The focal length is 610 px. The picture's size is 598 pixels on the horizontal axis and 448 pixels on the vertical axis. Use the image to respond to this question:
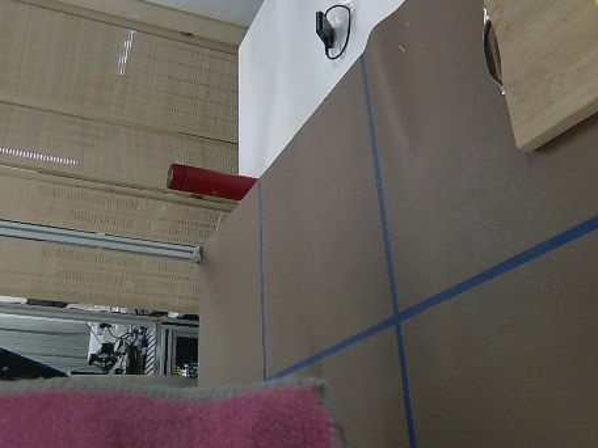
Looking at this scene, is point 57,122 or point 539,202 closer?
point 539,202

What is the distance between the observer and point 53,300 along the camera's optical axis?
192.7cm

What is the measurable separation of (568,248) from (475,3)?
0.991 feet

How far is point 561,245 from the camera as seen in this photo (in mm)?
525

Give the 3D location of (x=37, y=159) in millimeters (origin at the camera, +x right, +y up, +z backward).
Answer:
(-923, 229, -2075)

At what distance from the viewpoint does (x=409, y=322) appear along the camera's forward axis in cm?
70.2

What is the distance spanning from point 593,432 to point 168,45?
2291 millimetres

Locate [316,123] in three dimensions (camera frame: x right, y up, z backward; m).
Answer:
(0.029, 0.167, -1.007)

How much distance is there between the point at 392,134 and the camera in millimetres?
786

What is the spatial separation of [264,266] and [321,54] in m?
0.48

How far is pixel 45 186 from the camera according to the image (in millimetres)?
1983

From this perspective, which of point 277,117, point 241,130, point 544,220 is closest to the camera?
point 544,220

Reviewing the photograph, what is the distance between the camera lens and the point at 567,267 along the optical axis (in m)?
0.52

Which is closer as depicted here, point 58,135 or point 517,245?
point 517,245

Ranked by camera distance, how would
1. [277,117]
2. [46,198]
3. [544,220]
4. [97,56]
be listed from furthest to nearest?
[97,56]
[46,198]
[277,117]
[544,220]

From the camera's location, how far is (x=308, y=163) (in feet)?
3.33

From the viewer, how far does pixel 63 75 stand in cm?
223.2

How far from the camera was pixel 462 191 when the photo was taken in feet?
2.13

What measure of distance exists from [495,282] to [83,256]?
1675 mm

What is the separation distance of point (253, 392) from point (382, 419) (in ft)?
1.85

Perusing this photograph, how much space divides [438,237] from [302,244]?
34.9 centimetres

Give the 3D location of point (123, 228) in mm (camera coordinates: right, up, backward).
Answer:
(-601, -16, -2046)

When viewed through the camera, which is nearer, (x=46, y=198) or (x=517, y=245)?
(x=517, y=245)
